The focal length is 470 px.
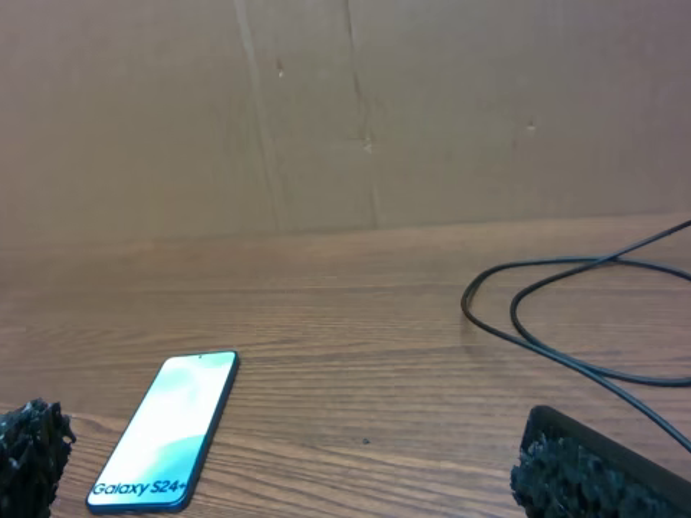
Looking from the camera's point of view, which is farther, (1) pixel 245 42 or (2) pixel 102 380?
(1) pixel 245 42

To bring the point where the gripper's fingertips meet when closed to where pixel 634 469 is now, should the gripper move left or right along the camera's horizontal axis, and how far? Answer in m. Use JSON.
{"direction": "right", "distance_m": 0.051}

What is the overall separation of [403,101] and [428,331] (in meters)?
0.296

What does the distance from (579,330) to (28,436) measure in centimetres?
40.5

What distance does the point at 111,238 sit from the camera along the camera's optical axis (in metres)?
0.798

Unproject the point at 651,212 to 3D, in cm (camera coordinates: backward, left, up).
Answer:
(-56.3, -34.5, 5.3)

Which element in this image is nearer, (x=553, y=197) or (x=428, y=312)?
(x=428, y=312)

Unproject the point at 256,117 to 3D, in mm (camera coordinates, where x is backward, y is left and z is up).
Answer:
(-633, 122, 195)

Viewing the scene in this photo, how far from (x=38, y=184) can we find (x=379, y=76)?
25.40 inches

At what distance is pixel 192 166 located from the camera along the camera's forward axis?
0.692 meters

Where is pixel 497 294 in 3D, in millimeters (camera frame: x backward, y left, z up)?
(-464, -144, -34)

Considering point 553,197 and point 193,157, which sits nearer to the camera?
point 553,197

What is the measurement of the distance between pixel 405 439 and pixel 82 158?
27.67 inches

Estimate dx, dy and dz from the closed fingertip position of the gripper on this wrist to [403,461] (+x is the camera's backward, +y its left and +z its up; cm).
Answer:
(-21.3, -4.7, -9.7)

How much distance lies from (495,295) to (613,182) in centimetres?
22.4

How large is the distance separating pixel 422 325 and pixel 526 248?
18.0cm

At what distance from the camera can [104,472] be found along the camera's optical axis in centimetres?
32.1

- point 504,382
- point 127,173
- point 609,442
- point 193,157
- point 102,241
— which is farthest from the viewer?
point 102,241

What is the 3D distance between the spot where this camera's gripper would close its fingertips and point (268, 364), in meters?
0.334

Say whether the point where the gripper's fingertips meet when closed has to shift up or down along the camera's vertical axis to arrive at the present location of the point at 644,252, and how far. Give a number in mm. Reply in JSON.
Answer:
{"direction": "up", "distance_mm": 41}

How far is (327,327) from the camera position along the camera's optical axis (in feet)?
1.497

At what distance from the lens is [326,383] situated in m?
0.385

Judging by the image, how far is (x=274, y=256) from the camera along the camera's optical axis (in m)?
0.630

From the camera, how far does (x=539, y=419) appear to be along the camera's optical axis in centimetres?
9.4

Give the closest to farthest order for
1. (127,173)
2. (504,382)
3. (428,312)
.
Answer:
(504,382)
(428,312)
(127,173)

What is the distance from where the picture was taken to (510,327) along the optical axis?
41.5cm

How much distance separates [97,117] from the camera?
2.294ft
